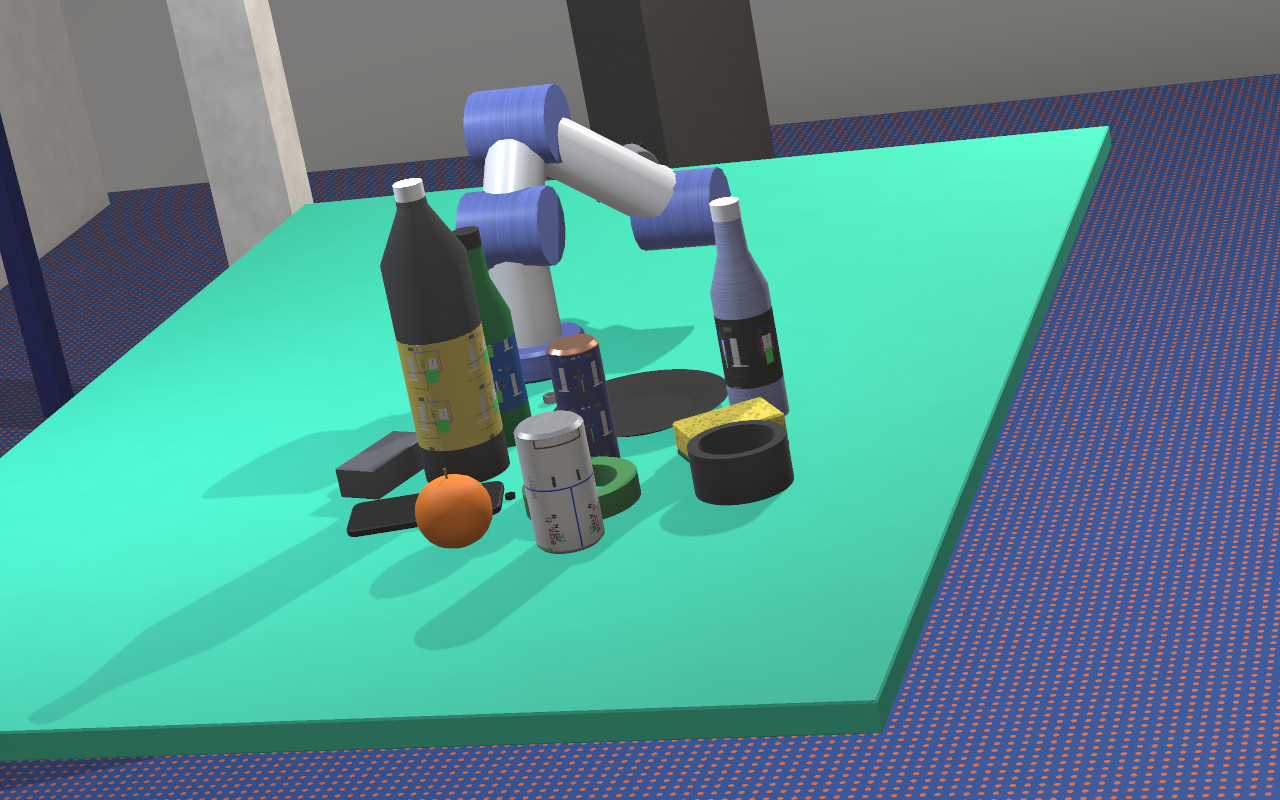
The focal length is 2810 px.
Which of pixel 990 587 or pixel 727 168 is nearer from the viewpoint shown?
pixel 727 168

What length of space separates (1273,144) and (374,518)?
13.638ft

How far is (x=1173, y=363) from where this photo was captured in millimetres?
5286

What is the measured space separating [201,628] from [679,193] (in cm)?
84.7

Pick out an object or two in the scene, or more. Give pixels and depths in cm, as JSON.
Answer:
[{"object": "block", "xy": [381, 467], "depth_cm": 285.7}]

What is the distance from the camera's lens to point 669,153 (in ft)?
14.875

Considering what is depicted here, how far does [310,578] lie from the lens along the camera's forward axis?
105.89 inches

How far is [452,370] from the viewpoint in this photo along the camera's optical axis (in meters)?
2.809

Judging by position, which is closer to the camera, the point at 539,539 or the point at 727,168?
the point at 539,539

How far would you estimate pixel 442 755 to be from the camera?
4.273 m

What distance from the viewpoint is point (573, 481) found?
2610 mm

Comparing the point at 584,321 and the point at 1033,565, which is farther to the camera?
the point at 1033,565

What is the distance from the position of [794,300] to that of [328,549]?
72.5 cm

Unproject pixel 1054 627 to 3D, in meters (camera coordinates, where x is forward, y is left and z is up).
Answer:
(4.315, -0.637, -0.350)

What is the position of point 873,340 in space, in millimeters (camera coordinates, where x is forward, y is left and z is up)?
(3047, -254, 65)

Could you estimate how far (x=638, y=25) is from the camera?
4452mm

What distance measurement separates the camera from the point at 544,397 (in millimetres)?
3039

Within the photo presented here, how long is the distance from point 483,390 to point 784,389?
30.9 centimetres
